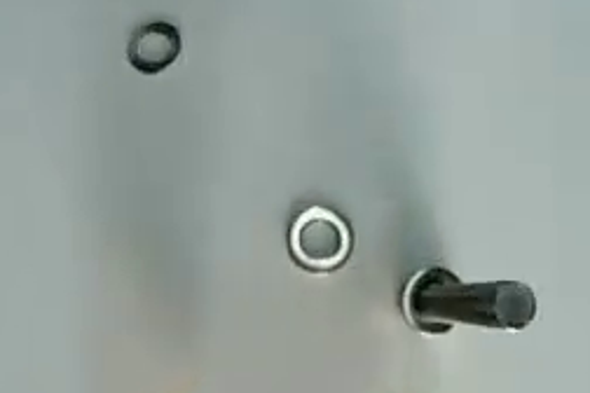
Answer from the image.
width of the small round washer near (317,214) = 1.8 centimetres
the small round washer near (317,214) camera depth = 14.4 centimetres
